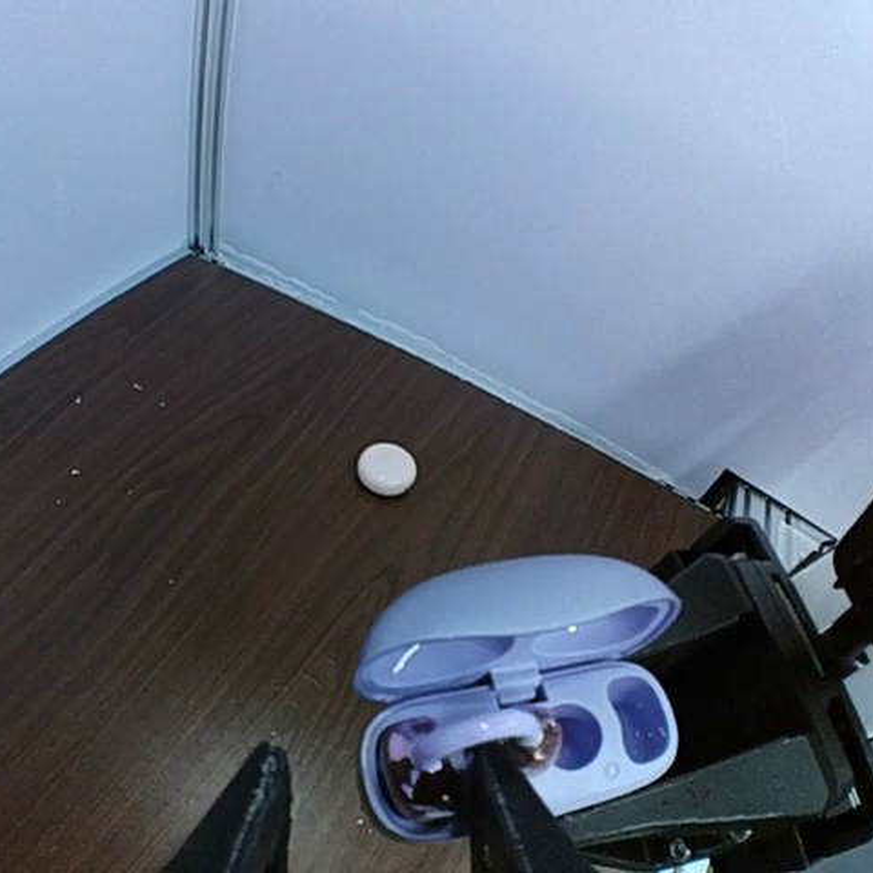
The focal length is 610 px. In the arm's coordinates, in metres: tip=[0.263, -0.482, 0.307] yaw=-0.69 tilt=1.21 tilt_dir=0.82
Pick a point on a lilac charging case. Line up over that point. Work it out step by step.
Lilac charging case: at (522, 673)
Spot straight below the gripper: (379, 776)
Error right in the image ≈ 0.027 m
Error up in the image ≈ 0.019 m
Image right, in the arm's axes = (cos(yaw), sin(yaw)) = (cos(-0.69), sin(-0.69)) = (0.771, -0.637)
Image up, in the arm's axes = (-sin(yaw), cos(yaw)) = (0.637, 0.771)
Move = error right × image right + error up × image up = 0.027 × (0.771, -0.637) + 0.019 × (0.637, 0.771) = (0.033, -0.003) m
Goal = tip + move = (0.263, -0.482) + (0.033, -0.003) = (0.296, -0.485) m
Length of the move = √(0.033² + (-0.003)²) = 0.033 m
Lined up already (within 0.02 m)? 0.033 ≥ 0.02, so no
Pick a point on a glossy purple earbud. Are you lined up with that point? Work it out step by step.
Glossy purple earbud: at (477, 737)
Spot straight below the gripper: (379, 776)
Error right in the image ≈ 0.015 m
Error up in the image ≈ 0.004 m
Image right, in the arm's axes = (cos(yaw), sin(yaw)) = (cos(-0.69), sin(-0.69)) = (0.771, -0.637)
Image up, in the arm's axes = (-sin(yaw), cos(yaw)) = (0.637, 0.771)
Move = error right × image right + error up × image up = 0.015 × (0.771, -0.637) + 0.004 × (0.637, 0.771) = (0.014, -0.006) m
Goal = tip + move = (0.263, -0.482) + (0.014, -0.006) = (0.277, -0.488) m
Length of the move = √(0.014² + (-0.006)²) = 0.015 m
Lined up (within 0.02 m)? 0.015 < 0.02, so yes
